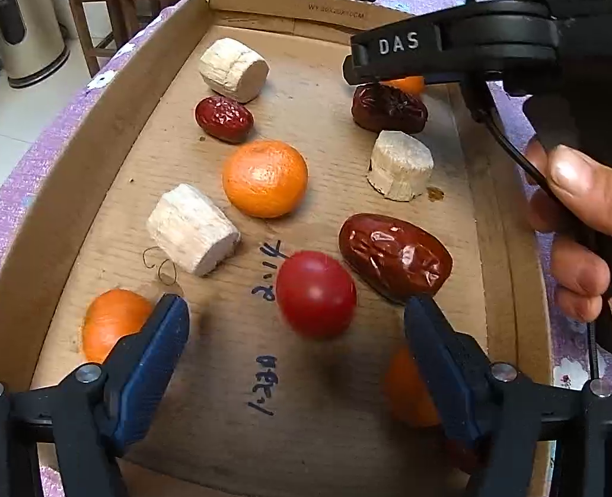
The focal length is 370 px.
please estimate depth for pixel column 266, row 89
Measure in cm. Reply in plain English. Pixel column 266, row 89 sits 21.0 cm from the camera.
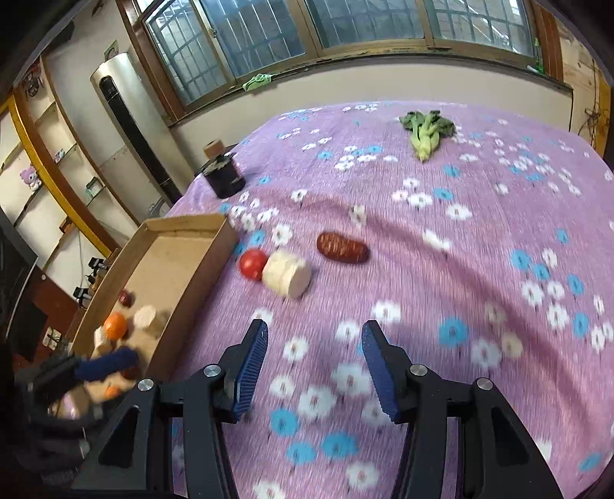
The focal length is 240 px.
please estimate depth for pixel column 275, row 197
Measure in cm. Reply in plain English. Pixel column 275, row 197 sits 28.8 cm from the camera.
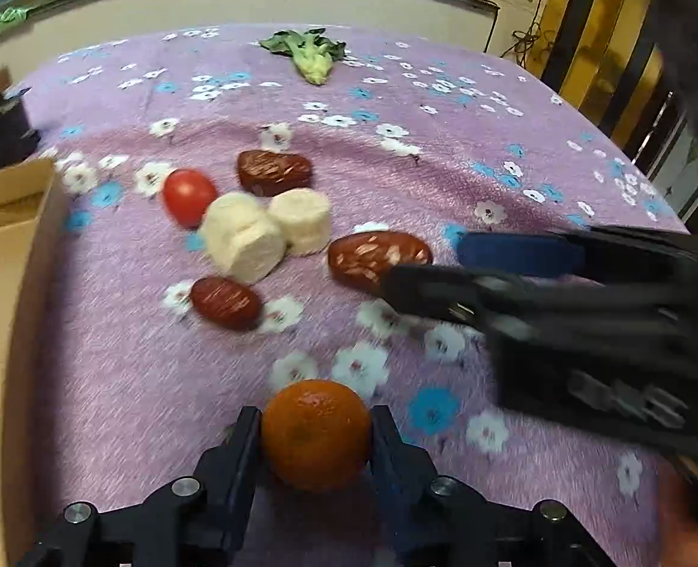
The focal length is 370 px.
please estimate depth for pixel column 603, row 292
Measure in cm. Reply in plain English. Pixel column 603, row 292 sits 7.3 cm from the camera.
